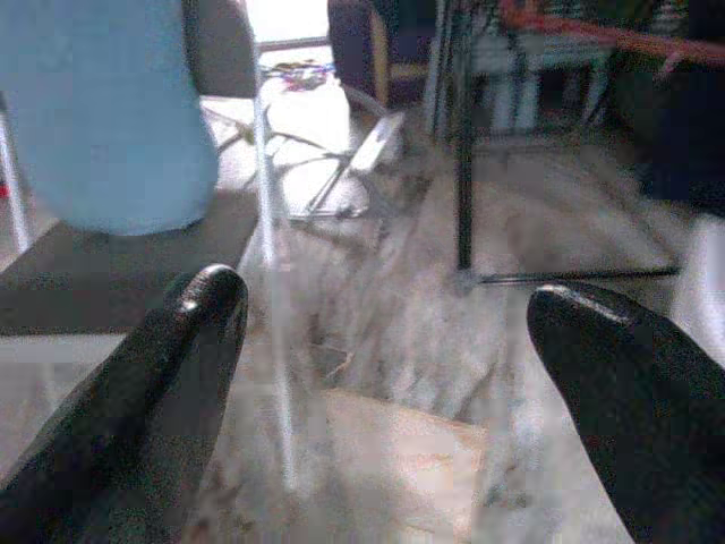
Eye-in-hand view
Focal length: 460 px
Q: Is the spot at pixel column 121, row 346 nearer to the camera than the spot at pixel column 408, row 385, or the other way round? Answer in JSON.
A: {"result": "spot at pixel column 121, row 346"}
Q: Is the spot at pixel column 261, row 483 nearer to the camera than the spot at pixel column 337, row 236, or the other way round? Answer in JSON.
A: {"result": "spot at pixel column 261, row 483"}
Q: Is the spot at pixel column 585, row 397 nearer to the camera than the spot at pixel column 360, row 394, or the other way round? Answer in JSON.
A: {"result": "spot at pixel column 585, row 397"}
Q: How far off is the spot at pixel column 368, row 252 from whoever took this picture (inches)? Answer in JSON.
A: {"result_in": 49.1}
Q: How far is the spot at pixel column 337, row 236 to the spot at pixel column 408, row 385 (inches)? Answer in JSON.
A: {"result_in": 20.5}
